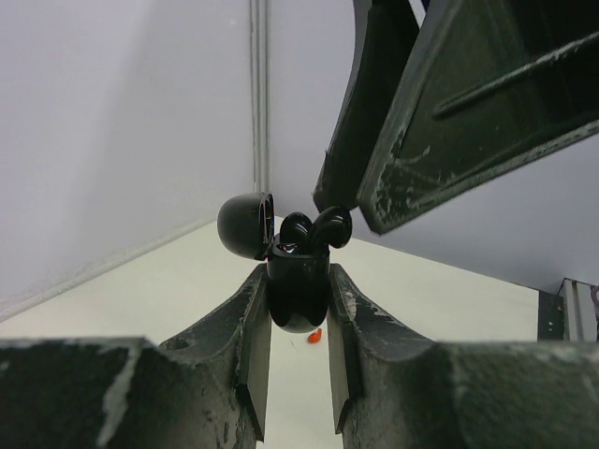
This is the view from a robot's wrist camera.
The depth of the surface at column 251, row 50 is 86.9cm.
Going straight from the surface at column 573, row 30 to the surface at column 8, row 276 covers 69.6cm.
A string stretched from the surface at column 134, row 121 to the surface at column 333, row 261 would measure 45.8cm.
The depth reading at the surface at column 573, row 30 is 9.7cm.
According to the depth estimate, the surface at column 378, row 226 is 10.0cm from the camera.
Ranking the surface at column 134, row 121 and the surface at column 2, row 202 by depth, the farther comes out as the surface at column 134, row 121.
